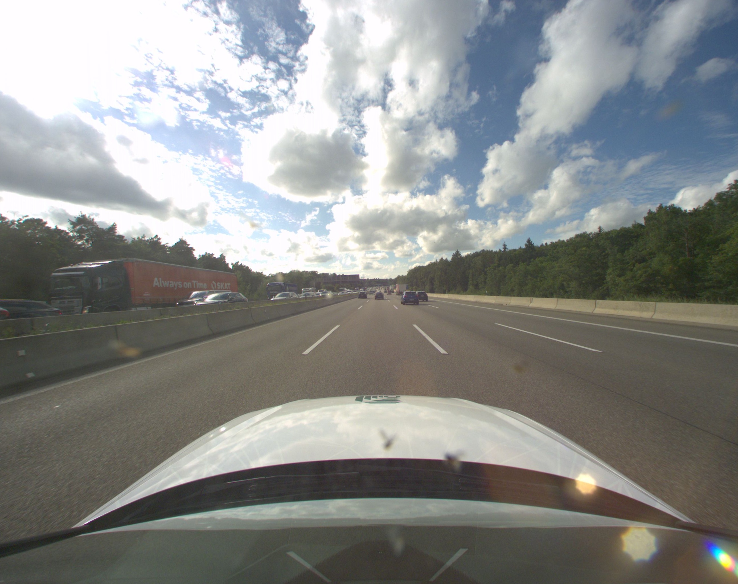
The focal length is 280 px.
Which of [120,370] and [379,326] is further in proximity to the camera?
[379,326]

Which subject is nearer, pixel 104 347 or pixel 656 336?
pixel 104 347

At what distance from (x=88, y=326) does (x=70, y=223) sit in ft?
210

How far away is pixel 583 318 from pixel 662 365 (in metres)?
9.72

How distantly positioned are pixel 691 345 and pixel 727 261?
149ft

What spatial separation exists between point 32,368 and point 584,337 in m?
13.2

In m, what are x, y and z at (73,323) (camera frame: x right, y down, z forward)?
(-7.53, 0.81, 6.91)

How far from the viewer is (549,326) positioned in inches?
436

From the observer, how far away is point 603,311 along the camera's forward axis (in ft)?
51.6

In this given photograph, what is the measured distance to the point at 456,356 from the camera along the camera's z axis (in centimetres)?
637

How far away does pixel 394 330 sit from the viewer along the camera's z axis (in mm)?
10855

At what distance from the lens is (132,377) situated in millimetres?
5146

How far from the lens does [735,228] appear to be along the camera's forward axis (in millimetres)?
33566

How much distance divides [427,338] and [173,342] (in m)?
7.70

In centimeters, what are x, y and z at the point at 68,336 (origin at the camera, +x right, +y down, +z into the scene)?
(-633, 94, 571)

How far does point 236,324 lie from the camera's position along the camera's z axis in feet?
39.6

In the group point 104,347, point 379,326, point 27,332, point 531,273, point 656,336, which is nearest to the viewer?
point 27,332

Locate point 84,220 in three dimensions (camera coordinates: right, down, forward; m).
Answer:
(-51.19, -12.20, 48.82)

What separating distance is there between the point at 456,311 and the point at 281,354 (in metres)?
15.9

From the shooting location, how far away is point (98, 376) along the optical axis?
5.18m

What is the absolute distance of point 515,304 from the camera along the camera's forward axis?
2594cm

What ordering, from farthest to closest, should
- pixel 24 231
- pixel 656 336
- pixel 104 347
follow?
pixel 24 231
pixel 656 336
pixel 104 347

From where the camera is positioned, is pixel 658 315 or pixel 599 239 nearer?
pixel 658 315
